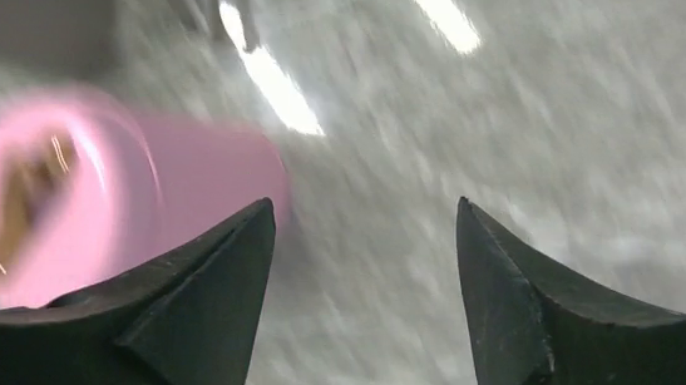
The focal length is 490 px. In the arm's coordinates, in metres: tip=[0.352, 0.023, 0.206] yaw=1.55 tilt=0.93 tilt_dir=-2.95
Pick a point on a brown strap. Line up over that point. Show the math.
Brown strap: pixel (31, 182)
Going straight down, the gripper lands at: (452, 186)
Error right in the image ~ -0.167 m
Error up in the image ~ 0.005 m
Image right, in the arm's axes = (cos(yaw), sin(yaw)) = (cos(1.55), sin(1.55)) = (0.021, 1.000)
Image up, in the arm's axes = (-sin(yaw), cos(yaw)) = (-1.000, 0.021)
Move = error right * image right + error up * image up = -0.167 * (0.021, 1.000) + 0.005 * (-1.000, 0.021) = (-0.009, -0.167) m
Goal = tip + move = (0.352, 0.023) + (-0.009, -0.167) = (0.343, -0.144) m
Length of the move = sqrt((-0.009)**2 + (-0.167)**2) = 0.167 m
Lined up before moving (within 0.02 m)? 0.167 >= 0.02, so no
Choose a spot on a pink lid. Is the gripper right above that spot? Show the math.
Pink lid: pixel (95, 232)
Going straight down, the gripper lands at: (452, 186)
Error right in the image ~ -0.132 m
Error up in the image ~ -0.017 m
Image right, in the arm's axes = (cos(yaw), sin(yaw)) = (cos(1.55), sin(1.55)) = (0.021, 1.000)
Image up, in the arm's axes = (-sin(yaw), cos(yaw)) = (-1.000, 0.021)
Move = error right * image right + error up * image up = -0.132 * (0.021, 1.000) + (-0.017) * (-1.000, 0.021) = (0.014, -0.132) m
Goal = tip + move = (0.352, 0.023) + (0.014, -0.132) = (0.366, -0.109) m
Length of the move = sqrt(0.014**2 + (-0.132)**2) = 0.133 m
Lined up (within 0.02 m)? 0.133 >= 0.02, so no
